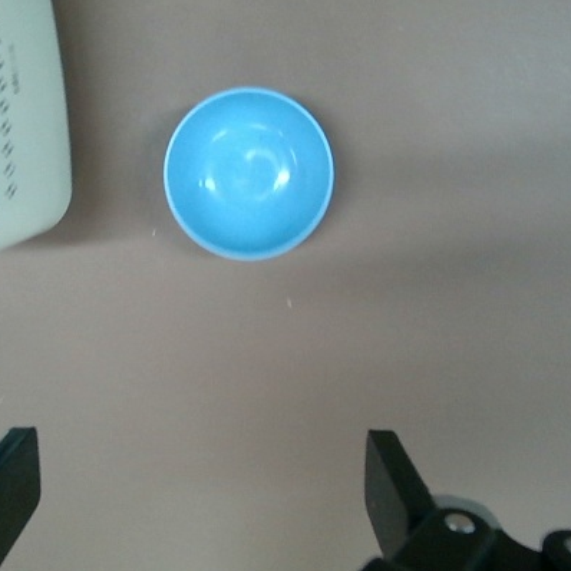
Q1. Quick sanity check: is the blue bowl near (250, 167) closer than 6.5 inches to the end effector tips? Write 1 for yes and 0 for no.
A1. 0

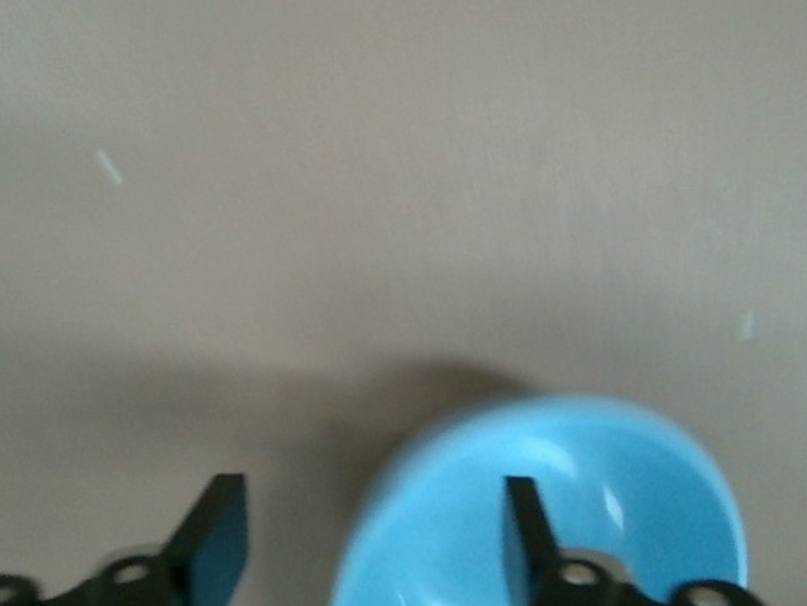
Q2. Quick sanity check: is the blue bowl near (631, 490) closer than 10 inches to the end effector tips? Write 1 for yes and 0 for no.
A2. 1

